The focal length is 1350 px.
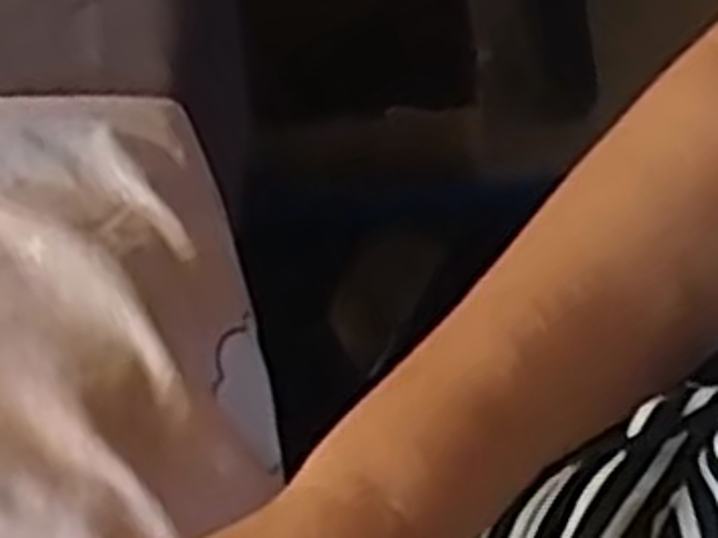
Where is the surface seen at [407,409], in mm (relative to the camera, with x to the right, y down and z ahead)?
(14, 38, 370)

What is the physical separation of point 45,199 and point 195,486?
0.473 ft

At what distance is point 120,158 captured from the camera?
0.561m

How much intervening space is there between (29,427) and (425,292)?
40.7 cm

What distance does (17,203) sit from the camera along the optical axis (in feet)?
1.793

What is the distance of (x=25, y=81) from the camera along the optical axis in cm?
57.6

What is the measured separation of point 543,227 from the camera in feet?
1.370

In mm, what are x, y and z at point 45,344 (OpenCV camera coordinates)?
(-113, 27, 501)

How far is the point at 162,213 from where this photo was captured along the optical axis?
55.5 centimetres

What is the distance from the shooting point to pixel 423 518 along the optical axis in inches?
13.80

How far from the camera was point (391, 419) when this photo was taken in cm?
37.0

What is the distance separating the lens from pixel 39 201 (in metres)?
0.550

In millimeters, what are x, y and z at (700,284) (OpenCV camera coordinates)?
(105, 5, 409)

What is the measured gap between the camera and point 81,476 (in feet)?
1.528

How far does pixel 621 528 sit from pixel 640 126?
0.447ft
